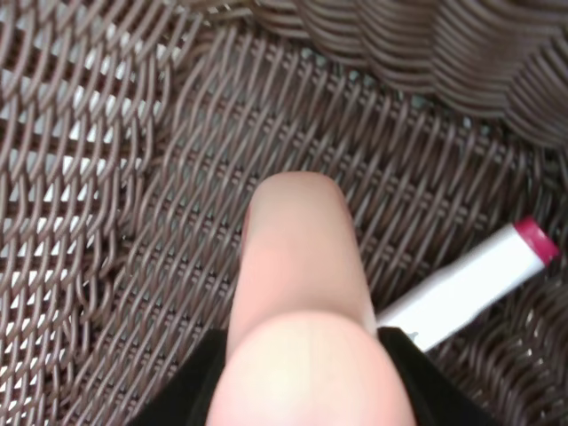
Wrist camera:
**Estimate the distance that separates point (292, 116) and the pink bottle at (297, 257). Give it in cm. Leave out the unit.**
7.3

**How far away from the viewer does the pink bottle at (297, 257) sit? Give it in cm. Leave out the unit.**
10.8

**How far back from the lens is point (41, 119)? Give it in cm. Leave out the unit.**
15.2

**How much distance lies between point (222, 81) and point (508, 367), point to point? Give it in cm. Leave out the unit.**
12.1

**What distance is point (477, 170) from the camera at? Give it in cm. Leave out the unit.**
15.7

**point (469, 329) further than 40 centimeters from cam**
no

